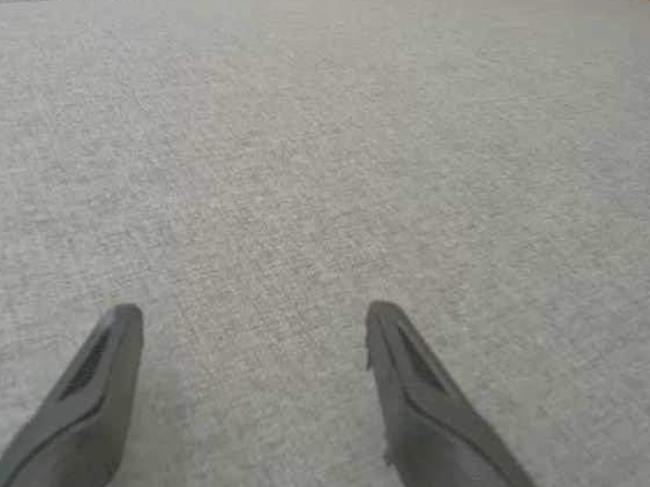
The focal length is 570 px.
How much distance lies between the surface at (334, 19) and the surface at (62, 192), point to point?
Options: 19 cm | 12 cm | 29 cm
19 cm

Does the surface at (121, 352) lie farther from the camera than the surface at (563, 171)?
Options: Yes | No
No

Identify whichever of the surface at (331, 50) and the surface at (334, 19) lies farther from the camera.
Options: the surface at (331, 50) | the surface at (334, 19)
the surface at (334, 19)

Please report the distance between the lens and the surface at (423, 451).
Options: 4 cm | 2 cm | 8 cm
8 cm

What's the depth of the surface at (62, 192) in this frame?
Options: 1 cm | 6 cm | 14 cm | 3 cm
14 cm

How far does the camera sit from the surface at (336, 40)?
Options: 26 cm | 13 cm
26 cm

